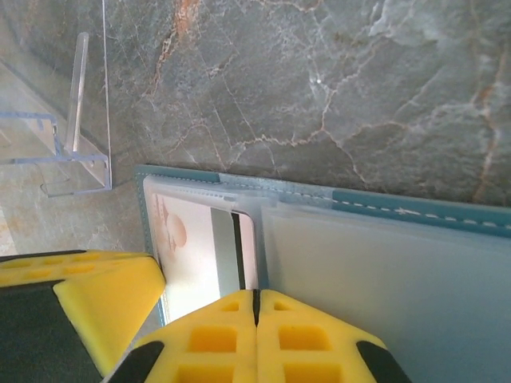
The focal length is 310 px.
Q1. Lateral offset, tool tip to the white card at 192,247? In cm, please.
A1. 2.4 cm to the left

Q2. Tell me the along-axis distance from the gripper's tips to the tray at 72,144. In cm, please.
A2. 11.8 cm

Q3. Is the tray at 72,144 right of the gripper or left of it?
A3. left

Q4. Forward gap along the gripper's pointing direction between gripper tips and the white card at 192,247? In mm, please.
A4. 22 mm

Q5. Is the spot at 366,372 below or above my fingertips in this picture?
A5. below

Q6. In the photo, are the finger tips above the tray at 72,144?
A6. no

